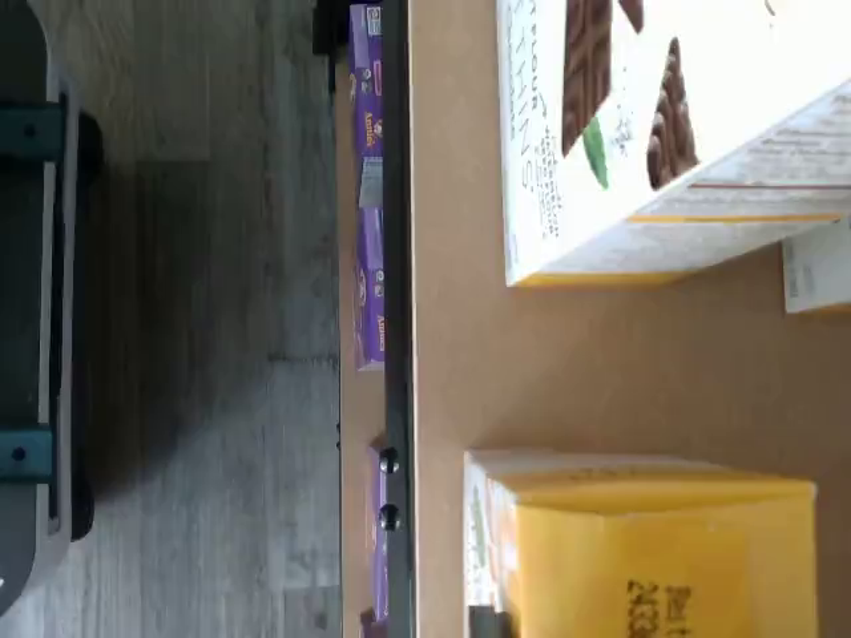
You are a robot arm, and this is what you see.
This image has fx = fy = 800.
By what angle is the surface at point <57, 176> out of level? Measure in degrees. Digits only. 90
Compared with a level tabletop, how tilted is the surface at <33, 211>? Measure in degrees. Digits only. 9
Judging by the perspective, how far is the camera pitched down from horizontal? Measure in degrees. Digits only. 80
